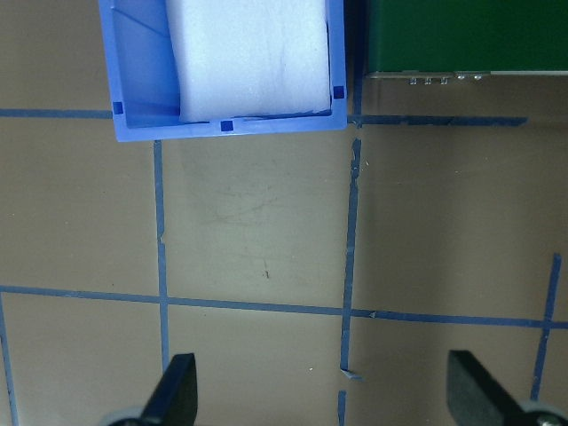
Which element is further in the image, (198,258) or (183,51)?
(198,258)

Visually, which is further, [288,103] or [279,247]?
[279,247]

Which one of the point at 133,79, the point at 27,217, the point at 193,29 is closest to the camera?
the point at 133,79

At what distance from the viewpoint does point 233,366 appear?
1.814 feet

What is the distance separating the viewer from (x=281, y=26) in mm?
429

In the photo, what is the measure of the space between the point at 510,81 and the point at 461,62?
0.340ft

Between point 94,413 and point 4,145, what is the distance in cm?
39.0

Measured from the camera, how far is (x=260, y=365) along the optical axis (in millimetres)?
548

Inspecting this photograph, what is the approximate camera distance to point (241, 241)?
515 mm

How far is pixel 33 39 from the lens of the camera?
1.611 feet

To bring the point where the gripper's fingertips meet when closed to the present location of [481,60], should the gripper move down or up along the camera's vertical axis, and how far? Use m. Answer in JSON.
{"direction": "up", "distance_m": 0.199}

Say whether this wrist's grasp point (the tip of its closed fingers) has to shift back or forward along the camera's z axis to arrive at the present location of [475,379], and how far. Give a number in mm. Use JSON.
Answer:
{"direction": "back", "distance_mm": 38}

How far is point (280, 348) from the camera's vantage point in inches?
21.26

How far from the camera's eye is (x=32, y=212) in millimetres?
537

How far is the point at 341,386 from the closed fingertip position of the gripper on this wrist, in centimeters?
42.2

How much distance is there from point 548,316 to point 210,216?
0.428m

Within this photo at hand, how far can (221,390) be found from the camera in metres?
0.563

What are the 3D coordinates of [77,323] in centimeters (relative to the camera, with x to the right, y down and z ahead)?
(-28.7, 15.0, 56.5)

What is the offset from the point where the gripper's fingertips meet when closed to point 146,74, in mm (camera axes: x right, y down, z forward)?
(-147, -193, 237)

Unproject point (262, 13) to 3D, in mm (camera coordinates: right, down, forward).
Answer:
(-25, -209, 428)

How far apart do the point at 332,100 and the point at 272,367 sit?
369 millimetres

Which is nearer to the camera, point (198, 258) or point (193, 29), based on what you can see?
point (193, 29)

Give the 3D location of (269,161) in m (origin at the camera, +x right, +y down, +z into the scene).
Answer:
(-0.020, -0.063, 0.491)

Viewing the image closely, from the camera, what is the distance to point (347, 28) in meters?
0.450

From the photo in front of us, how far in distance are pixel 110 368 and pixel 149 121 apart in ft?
1.214

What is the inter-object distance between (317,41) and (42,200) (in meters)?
0.398

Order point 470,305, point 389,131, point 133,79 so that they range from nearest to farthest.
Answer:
point 133,79 < point 389,131 < point 470,305
